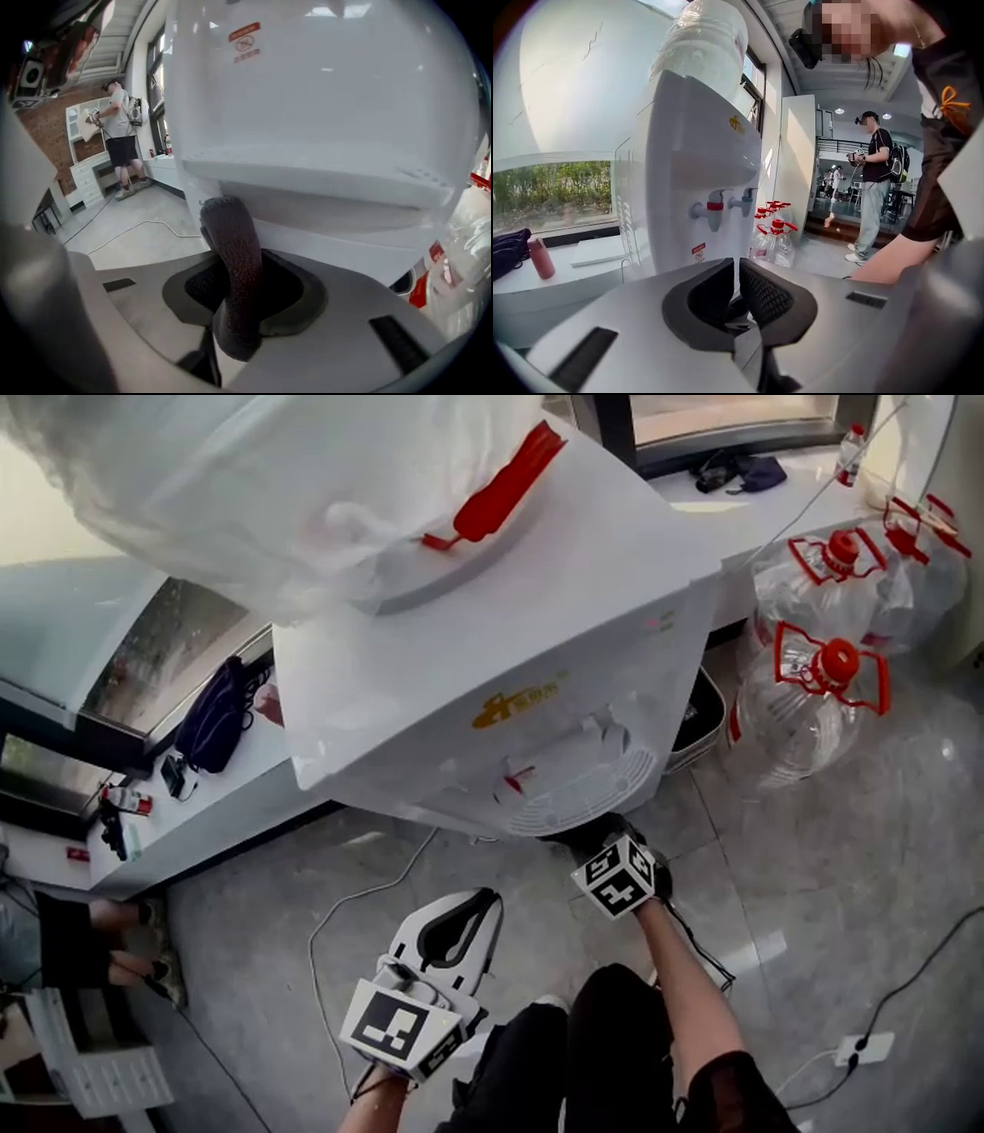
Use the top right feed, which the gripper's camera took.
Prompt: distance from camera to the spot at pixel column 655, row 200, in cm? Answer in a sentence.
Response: Looking through the camera, the spot at pixel column 655, row 200 is about 11.1 centimeters away.

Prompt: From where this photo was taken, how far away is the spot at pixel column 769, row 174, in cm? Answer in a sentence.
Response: Seen from the camera, the spot at pixel column 769, row 174 lies at a depth of 151.1 centimeters.

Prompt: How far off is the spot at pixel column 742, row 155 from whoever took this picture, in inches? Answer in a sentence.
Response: The spot at pixel column 742, row 155 appears at a camera distance of 9.7 inches.

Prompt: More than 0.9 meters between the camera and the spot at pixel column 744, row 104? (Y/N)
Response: Y

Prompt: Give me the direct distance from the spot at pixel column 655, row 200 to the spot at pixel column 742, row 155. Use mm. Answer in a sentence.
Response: The actual distance between the spot at pixel column 655, row 200 and the spot at pixel column 742, row 155 is close to 187 millimeters.

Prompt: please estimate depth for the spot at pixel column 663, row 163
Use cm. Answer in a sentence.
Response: Measured from the camera, the spot at pixel column 663, row 163 is 11.2 centimeters away.

